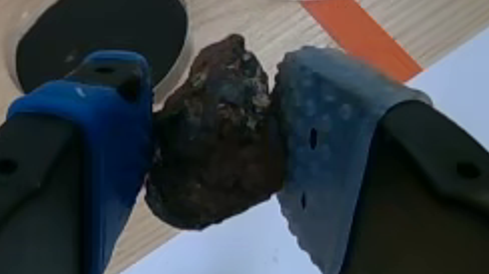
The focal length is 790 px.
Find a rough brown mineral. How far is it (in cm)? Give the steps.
Pixel: (217, 133)
Edges: (216, 43), (216, 223)
Span in the image = 223 − 43 = 180 px
True span ≈ 3.3 cm
Distance from the camera = focal length × true span ÷ span in the image = 790 × 3.3 ÷ 180 = 14.5 cm
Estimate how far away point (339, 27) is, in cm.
35.0
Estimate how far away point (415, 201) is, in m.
0.103
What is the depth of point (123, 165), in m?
0.131
